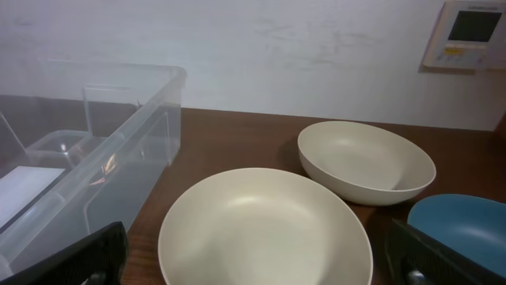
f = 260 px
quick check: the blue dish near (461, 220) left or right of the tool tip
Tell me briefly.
Right!
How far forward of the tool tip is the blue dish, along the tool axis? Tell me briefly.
Something like 175 mm.
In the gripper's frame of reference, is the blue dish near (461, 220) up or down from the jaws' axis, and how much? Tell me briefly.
Go 147 mm down.
